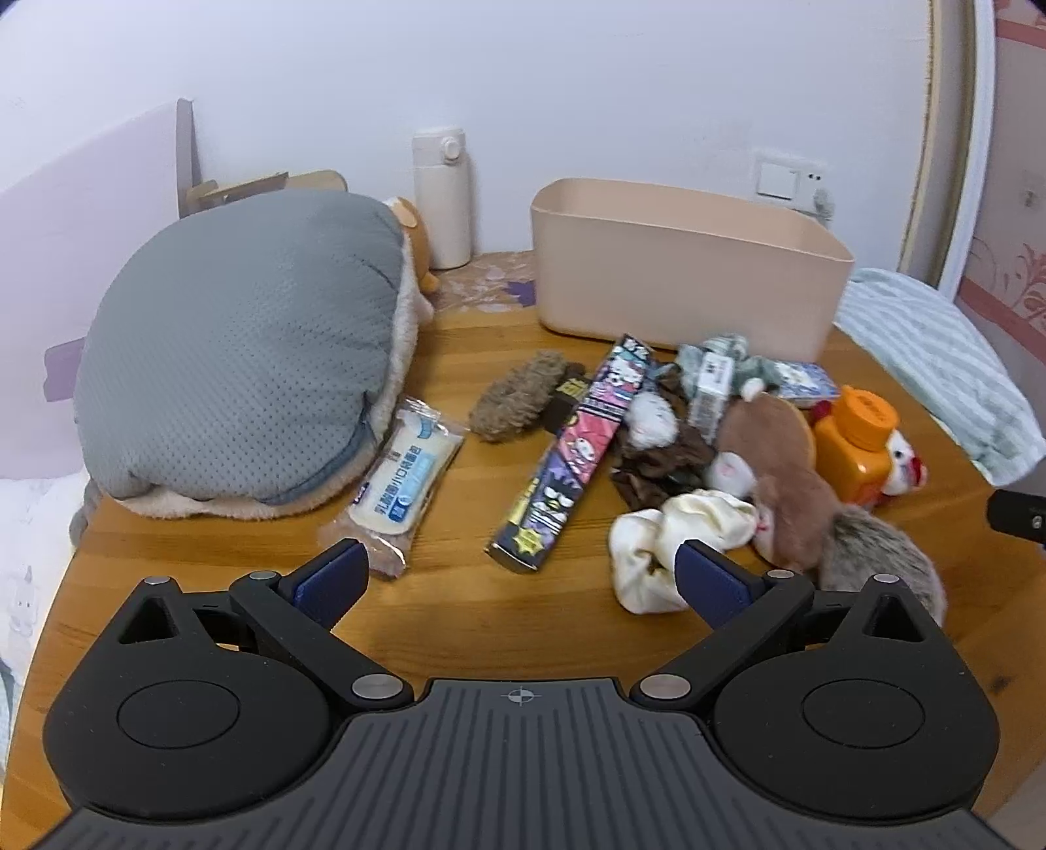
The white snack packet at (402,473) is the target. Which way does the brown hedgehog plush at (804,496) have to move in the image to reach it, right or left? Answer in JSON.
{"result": "left"}
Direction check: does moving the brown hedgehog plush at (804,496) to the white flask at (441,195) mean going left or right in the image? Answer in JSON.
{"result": "left"}
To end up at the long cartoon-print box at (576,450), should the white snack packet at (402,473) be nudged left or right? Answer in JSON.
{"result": "right"}
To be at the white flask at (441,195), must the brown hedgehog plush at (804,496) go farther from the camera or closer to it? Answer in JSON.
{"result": "farther"}
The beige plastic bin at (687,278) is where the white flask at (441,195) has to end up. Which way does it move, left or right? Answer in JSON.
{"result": "right"}
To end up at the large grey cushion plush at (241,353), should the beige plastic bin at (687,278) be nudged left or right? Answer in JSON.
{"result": "left"}
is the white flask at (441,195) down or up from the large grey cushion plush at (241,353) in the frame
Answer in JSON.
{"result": "up"}
